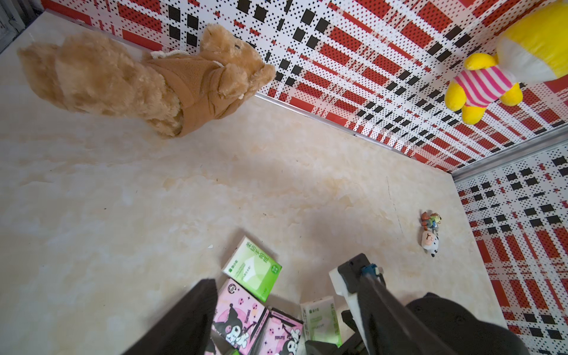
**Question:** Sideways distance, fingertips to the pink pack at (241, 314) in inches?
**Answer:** 2.3 to the left

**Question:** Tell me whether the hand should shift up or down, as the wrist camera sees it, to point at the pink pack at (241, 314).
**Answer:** down

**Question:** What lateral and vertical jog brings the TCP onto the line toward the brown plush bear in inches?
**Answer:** 5.5 to the left; 2.5 up

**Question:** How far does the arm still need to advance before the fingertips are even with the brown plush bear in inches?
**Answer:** 8.6

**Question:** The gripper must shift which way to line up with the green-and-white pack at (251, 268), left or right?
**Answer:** left

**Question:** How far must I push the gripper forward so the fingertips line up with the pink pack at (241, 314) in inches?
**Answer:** 3.6

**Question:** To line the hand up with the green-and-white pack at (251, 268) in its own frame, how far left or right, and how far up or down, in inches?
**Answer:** 2.0 to the left; 6.0 down

